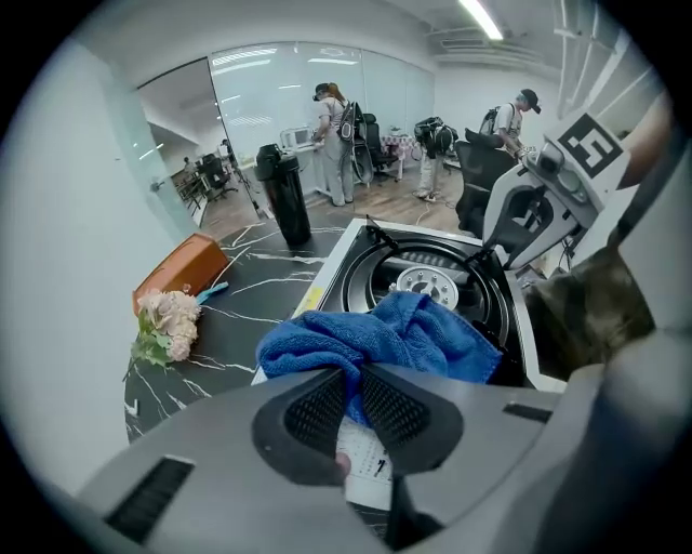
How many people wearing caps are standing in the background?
At least two
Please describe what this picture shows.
A gripper holds a blue cloth over a stove-like appliance beside a dark marbled surface, with people working in a bright room behind it.
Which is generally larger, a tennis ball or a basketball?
A basketball
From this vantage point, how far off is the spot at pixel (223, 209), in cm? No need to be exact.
275 cm.
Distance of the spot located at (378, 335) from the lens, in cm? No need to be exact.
11 cm.
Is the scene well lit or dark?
The scene is well lit, although the corners of the image are black.
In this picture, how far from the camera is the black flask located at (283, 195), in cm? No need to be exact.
29 cm.
